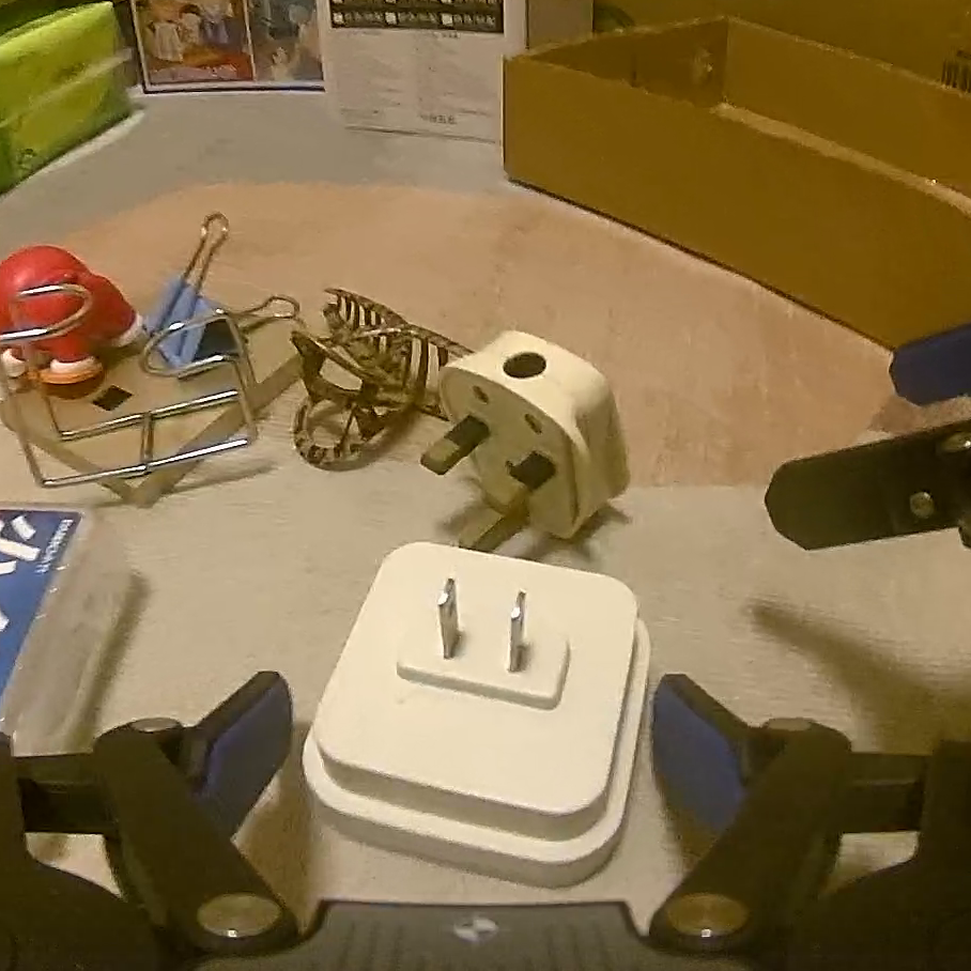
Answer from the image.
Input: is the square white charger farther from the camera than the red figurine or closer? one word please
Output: closer
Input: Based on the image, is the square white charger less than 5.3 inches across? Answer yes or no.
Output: yes
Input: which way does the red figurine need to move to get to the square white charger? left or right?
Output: right
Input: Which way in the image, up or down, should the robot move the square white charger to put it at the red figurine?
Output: up
